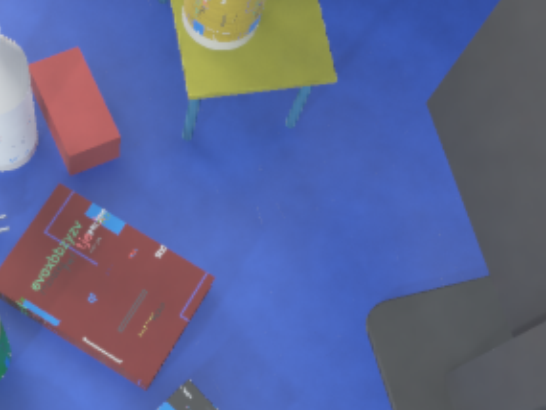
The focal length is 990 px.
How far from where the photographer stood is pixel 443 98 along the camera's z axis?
0.89 m

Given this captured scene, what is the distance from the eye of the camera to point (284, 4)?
0.92m

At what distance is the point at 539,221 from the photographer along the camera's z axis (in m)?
0.78

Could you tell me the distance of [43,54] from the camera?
1.01 metres

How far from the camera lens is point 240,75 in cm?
88.9

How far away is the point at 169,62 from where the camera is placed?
103.2 cm

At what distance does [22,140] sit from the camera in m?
0.92

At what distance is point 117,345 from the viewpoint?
2.919 feet
